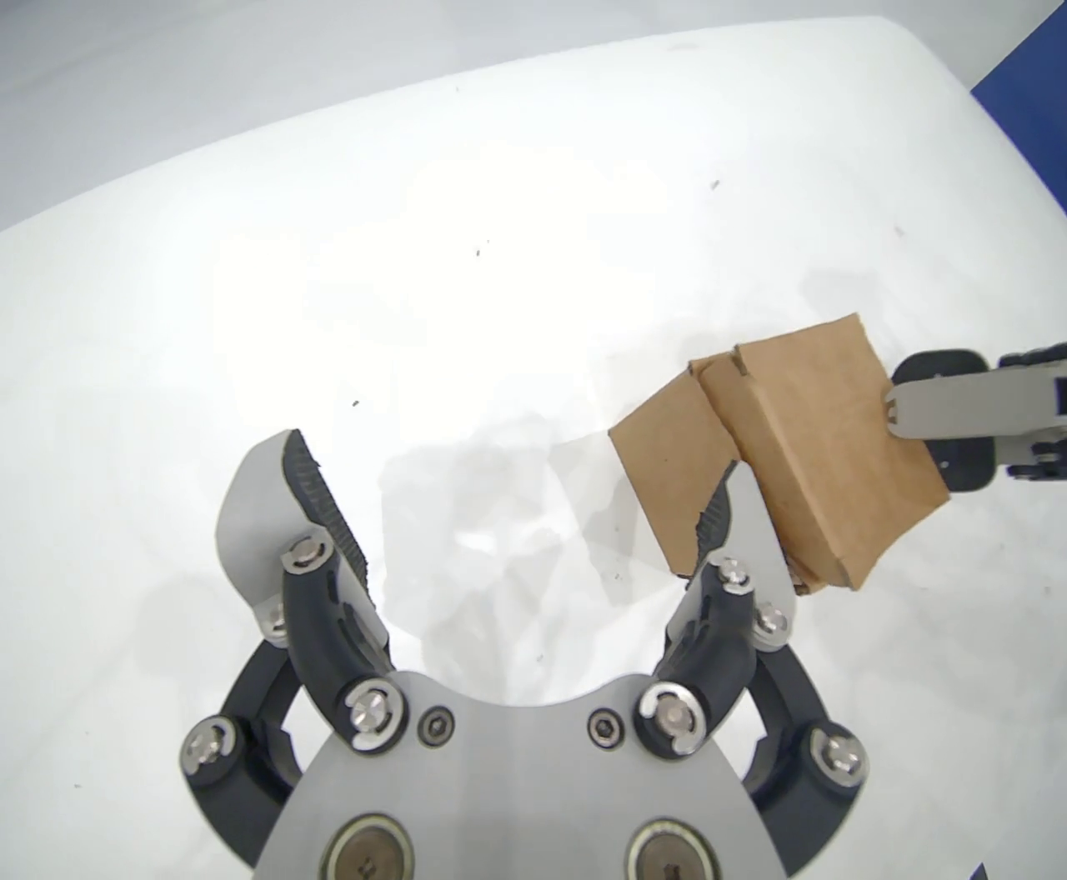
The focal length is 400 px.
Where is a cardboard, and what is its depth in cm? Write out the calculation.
Pixel: (794, 404)
Opposite edges: (727, 352), (833, 583)
Apparent size = sqrt((833 - 727)^2 + (583 - 352)^2) = 254 px
Actual size ≈ 8.2 cm
Depth = focal length * actual size / apparent size = 400 * 8.2 / 254 = 12.9 cm
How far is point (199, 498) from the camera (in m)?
0.175
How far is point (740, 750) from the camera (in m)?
0.182
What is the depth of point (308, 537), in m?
0.080
